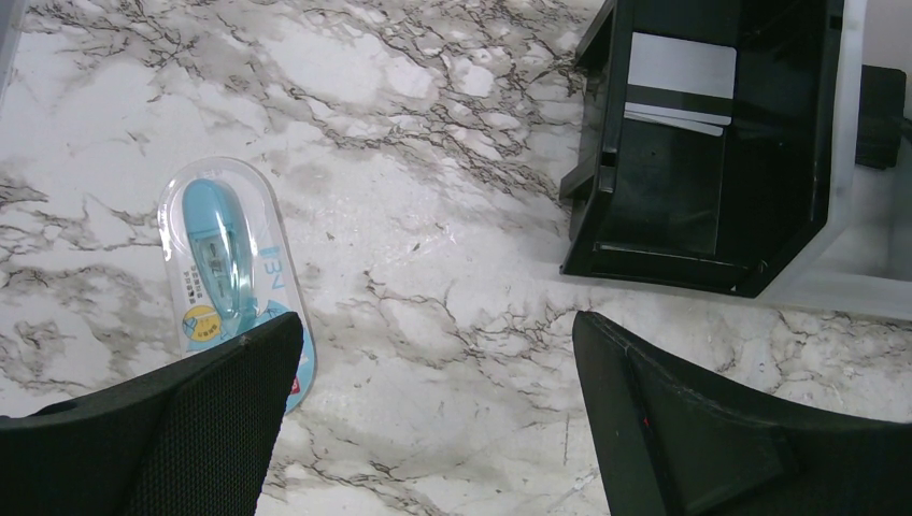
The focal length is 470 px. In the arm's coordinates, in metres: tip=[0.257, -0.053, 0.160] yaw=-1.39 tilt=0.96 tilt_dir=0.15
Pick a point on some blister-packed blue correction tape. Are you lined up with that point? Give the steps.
Blister-packed blue correction tape: at (228, 259)
Going straight down, the gripper lands at: (435, 312)
Offset right in the image ~ -0.124 m
Offset up in the image ~ 0.032 m
Image right, in the arm's axes = (cos(yaw), sin(yaw)) = (cos(-1.39), sin(-1.39)) = (0.180, -0.984)
Image up, in the arm's axes = (-sin(yaw), cos(yaw)) = (0.984, 0.180)
Move = offset right * image right + offset up * image up = -0.124 * (0.180, -0.984) + 0.032 * (0.984, 0.180) = (0.009, 0.128) m
Goal = tip + move = (0.257, -0.053) + (0.009, 0.128) = (0.266, 0.075) m
Distance to move = sqrt(0.009**2 + 0.128**2) = 0.128 m
Lined up (within 0.02 m)? 0.128 >= 0.02, so no
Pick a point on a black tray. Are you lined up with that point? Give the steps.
Black tray: at (688, 259)
Going straight down, the gripper lands at: (435, 312)
Offset right in the image ~ 0.143 m
Offset up in the image ~ 0.031 m
Image right, in the arm's axes = (cos(yaw), sin(yaw)) = (cos(-1.39), sin(-1.39)) = (0.180, -0.984)
Image up, in the arm's axes = (-sin(yaw), cos(yaw)) = (0.984, 0.180)
Move = offset right * image right + offset up * image up = 0.143 * (0.180, -0.984) + 0.031 * (0.984, 0.180) = (0.056, -0.135) m
Goal = tip + move = (0.257, -0.053) + (0.056, -0.135) = (0.313, -0.188) m
Distance to move = sqrt(0.056**2 + (-0.135)**2) = 0.146 m
Lined up (within 0.02 m)? 0.146 >= 0.02, so no
